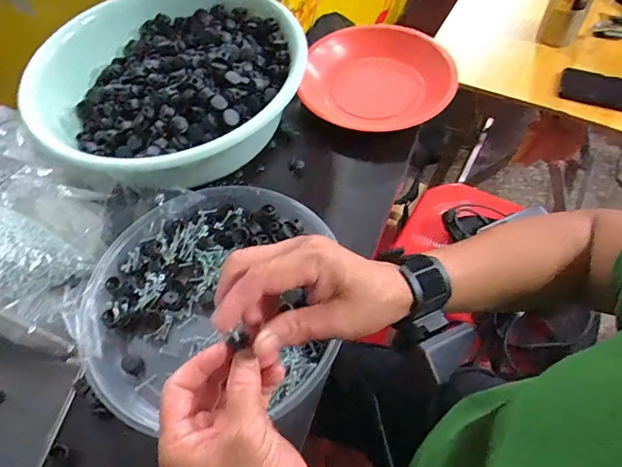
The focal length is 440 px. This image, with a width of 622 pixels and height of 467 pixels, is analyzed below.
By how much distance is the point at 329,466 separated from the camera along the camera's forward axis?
70.5cm

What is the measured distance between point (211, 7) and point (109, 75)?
156 mm

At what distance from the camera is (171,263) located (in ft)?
1.418

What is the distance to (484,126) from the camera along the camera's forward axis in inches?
59.20

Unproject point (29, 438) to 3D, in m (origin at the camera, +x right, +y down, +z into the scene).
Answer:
(-0.251, 0.183, 0.396)

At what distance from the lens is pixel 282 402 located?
1.198 ft

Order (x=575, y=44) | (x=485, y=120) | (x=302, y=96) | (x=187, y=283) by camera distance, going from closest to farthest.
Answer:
(x=187, y=283)
(x=302, y=96)
(x=575, y=44)
(x=485, y=120)

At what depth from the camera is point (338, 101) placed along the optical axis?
549 millimetres

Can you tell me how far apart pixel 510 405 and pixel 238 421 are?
18.9 centimetres

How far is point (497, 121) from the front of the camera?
4.879ft

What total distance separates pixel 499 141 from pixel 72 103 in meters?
1.357

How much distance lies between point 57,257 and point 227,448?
272mm

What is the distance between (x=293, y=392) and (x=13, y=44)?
3.291 feet

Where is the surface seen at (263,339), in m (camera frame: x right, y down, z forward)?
(-0.029, 0.064, 0.269)

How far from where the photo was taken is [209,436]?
260mm

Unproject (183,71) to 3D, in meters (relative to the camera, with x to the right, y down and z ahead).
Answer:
(-0.137, -0.173, 0.475)

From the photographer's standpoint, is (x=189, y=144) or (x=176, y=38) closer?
(x=189, y=144)

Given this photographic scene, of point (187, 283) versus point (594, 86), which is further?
point (594, 86)

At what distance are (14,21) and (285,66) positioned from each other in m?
0.720

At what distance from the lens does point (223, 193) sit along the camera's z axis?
1.505 ft

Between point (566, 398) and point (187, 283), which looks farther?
point (187, 283)

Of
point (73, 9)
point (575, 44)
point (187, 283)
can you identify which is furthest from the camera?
point (575, 44)

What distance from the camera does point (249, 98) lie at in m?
0.457
